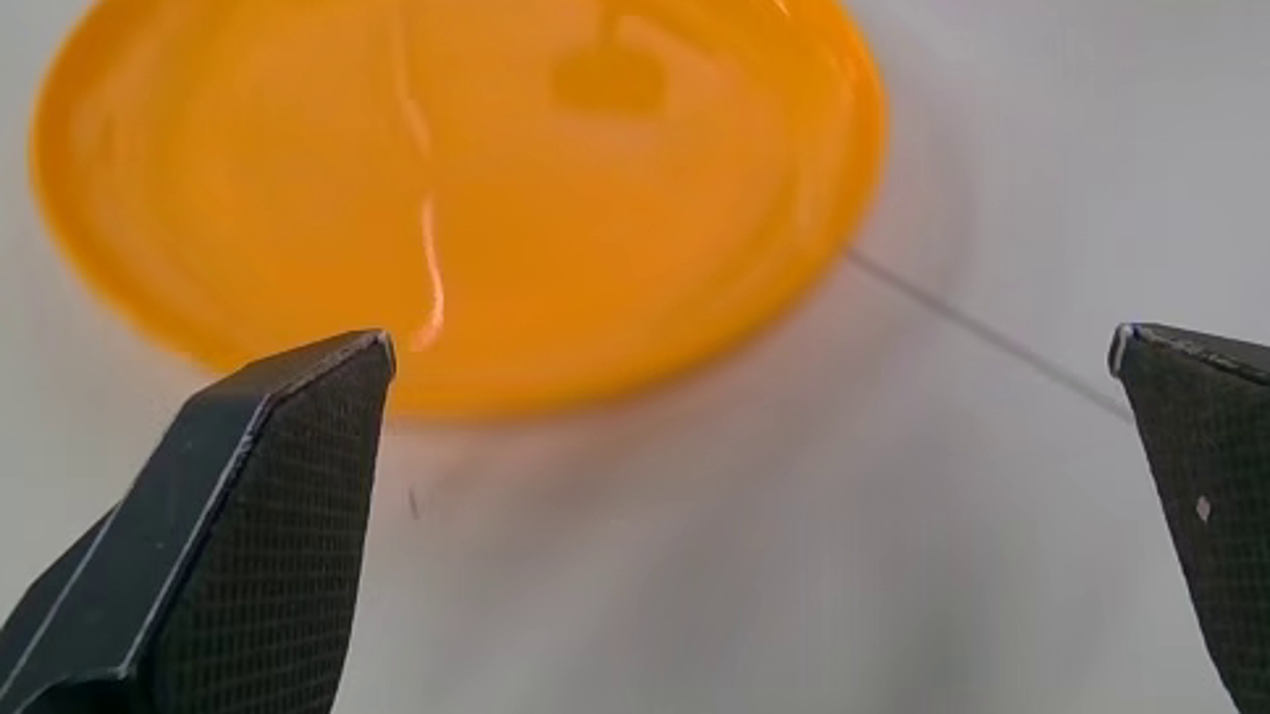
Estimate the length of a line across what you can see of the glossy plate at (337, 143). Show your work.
True size ~ 20.5 cm
Opposite edges: (32, 143), (885, 143)
Apparent size = 885 - 32 = 853 px
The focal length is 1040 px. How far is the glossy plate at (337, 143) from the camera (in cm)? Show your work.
Distance from the camera = focal length * true size / apparent size = 1040 * 20.5 / 853 = 25.0 cm
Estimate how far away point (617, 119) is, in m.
0.283
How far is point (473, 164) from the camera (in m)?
0.269
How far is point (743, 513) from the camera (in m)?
0.202
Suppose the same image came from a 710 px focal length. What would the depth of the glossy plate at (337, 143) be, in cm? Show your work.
Distance from the camera = focal length * true size / apparent size = 710 * 20.5 / 853 = 17.1 cm
